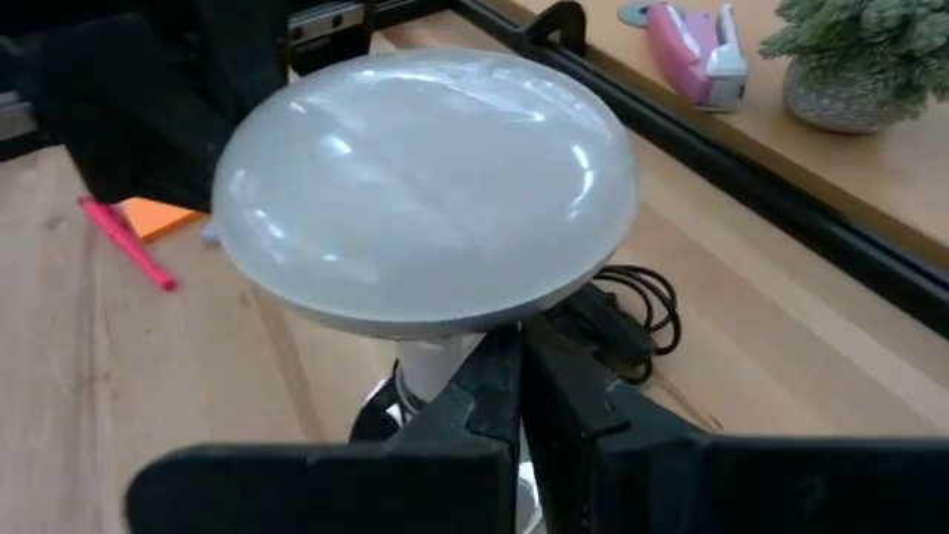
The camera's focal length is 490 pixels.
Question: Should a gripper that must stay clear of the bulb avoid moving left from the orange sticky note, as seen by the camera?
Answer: no

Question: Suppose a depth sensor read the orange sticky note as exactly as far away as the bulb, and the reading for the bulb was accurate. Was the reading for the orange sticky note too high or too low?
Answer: too low

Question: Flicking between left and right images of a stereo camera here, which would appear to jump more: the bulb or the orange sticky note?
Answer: the bulb

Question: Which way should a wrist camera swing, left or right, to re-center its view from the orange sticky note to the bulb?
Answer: right

